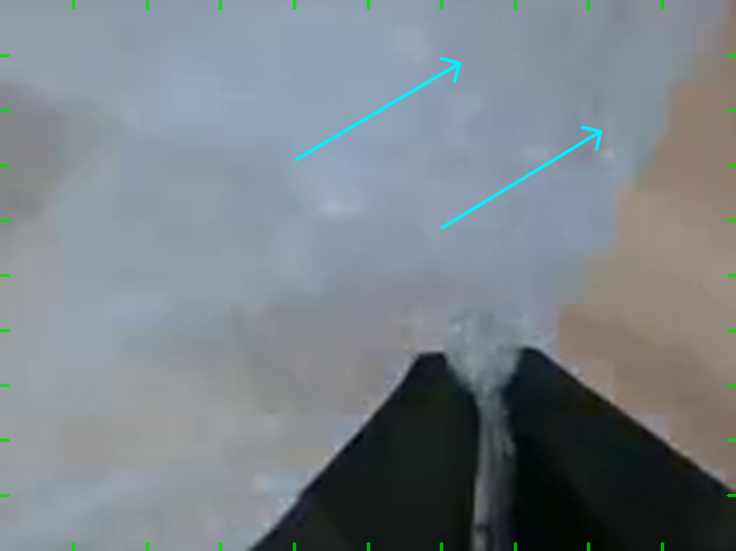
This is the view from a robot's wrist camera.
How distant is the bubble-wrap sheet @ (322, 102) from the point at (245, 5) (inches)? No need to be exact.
About 1 in
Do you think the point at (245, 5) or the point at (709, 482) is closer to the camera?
The point at (709, 482)
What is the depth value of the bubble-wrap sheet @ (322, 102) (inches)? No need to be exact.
About 9 in
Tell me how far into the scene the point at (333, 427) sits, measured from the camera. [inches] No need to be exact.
About 9 in
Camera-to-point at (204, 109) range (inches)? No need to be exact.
About 9 in
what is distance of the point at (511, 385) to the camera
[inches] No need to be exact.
About 4 in
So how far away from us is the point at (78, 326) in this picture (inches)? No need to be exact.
About 9 in
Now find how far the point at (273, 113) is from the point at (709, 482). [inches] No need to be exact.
About 7 in
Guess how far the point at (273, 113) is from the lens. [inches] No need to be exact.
About 9 in
